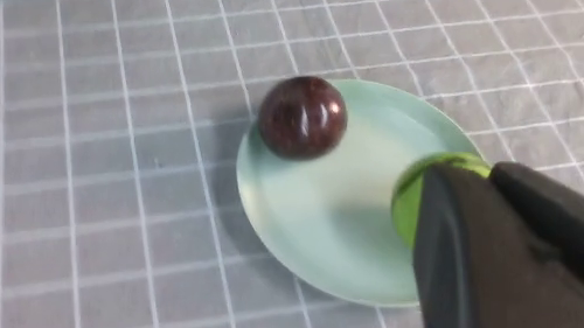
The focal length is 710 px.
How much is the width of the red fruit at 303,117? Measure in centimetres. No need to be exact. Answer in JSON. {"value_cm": 7}
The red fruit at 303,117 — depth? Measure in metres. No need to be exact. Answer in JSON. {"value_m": 0.51}
